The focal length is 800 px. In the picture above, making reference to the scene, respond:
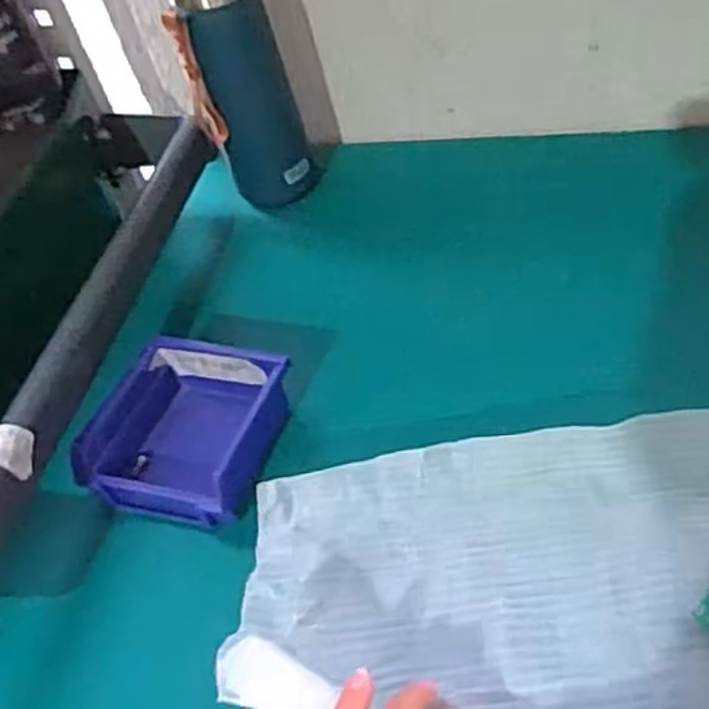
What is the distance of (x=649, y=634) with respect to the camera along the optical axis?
0.401 metres

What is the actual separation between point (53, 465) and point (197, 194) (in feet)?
0.961

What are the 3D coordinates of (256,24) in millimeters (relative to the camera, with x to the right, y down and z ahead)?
(-68, -247, 627)

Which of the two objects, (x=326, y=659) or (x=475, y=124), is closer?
(x=326, y=659)

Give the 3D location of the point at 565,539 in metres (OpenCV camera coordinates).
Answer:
(0.123, 0.108, 0.451)

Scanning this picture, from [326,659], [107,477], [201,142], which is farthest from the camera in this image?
[201,142]

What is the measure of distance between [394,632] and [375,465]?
95 mm

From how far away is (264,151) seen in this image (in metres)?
0.688

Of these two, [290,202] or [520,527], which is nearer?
[520,527]

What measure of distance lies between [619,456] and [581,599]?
3.34 inches

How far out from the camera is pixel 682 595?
407mm

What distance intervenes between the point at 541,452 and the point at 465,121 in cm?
39.0

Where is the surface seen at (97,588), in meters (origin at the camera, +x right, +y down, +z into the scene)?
(-0.150, 0.142, 0.523)

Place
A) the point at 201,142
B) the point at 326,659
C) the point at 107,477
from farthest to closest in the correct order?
the point at 201,142
the point at 107,477
the point at 326,659

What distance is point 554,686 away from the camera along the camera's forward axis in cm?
40.2

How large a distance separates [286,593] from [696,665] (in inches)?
8.85

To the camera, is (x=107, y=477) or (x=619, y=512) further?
(x=107, y=477)

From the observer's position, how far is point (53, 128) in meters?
0.674

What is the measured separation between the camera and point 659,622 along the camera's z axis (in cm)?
40.3

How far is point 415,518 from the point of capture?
476mm

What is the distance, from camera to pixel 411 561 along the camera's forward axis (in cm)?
47.1

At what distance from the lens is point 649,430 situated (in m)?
0.451

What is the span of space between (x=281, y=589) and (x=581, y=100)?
0.501m
